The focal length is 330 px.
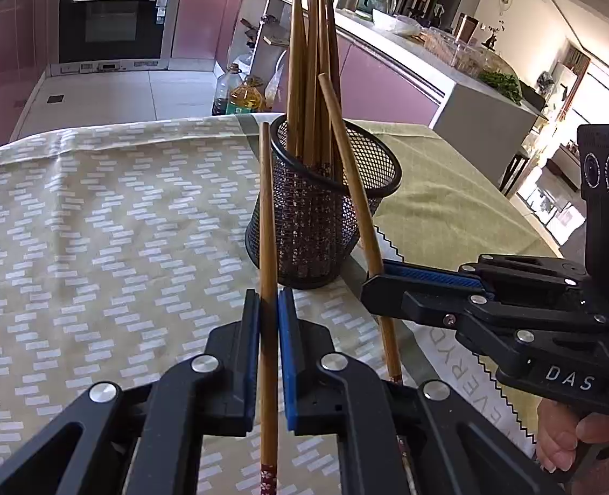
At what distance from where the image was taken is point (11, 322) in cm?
14.0

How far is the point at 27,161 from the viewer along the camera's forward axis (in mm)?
204

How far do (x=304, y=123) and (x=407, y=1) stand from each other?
12.370 feet

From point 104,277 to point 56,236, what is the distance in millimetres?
51

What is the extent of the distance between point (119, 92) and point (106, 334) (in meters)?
1.989

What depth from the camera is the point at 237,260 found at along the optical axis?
0.778 ft

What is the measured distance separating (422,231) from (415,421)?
0.944 feet

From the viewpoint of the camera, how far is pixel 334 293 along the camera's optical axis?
0.807ft

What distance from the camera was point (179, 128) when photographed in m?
0.292

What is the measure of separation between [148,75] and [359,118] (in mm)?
1692

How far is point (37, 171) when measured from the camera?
208 mm

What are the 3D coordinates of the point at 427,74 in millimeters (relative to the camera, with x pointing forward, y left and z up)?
(683, -310, 405)

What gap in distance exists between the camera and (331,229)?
7.93 inches

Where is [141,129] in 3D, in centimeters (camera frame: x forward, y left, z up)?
(27.3, 15.4, 11.0)

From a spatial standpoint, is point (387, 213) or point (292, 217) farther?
point (387, 213)

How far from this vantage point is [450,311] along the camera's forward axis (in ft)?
0.389

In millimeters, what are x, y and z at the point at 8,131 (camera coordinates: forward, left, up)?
(957, 1296, 481)

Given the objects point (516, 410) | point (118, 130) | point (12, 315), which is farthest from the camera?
point (118, 130)

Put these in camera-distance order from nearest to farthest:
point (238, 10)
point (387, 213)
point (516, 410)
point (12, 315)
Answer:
point (12, 315), point (516, 410), point (387, 213), point (238, 10)

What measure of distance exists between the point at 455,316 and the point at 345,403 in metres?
0.069

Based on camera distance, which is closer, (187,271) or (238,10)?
(187,271)

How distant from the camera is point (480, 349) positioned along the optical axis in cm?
10.8

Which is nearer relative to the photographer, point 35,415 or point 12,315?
point 35,415
